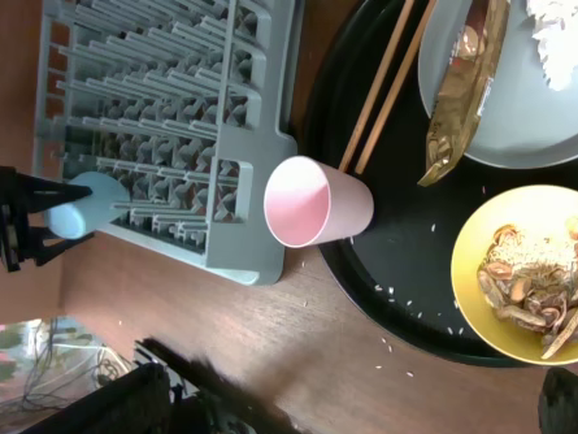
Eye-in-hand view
How far am I from the bowl at pixel [535, 207], measured at the fingertips in centimeters?
Answer: 25.9 cm.
I need to know whether the plate at pixel [544, 125] is less than 40 cm from the hand's fingertips. Write 1 for yes and 0 for no.
Answer: 1
